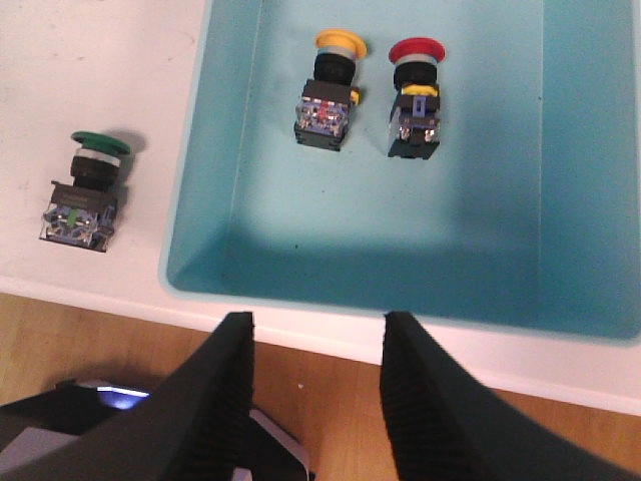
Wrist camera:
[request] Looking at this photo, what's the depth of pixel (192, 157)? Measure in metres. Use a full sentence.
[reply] Pixel (192, 157) lies at roughly 0.263 metres from the camera.
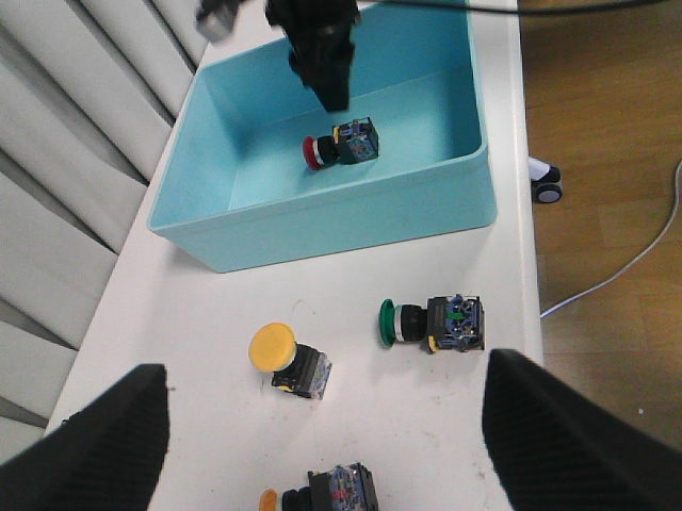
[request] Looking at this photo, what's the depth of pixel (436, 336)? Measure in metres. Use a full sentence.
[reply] Pixel (436, 336) lies at roughly 0.379 metres from the camera.
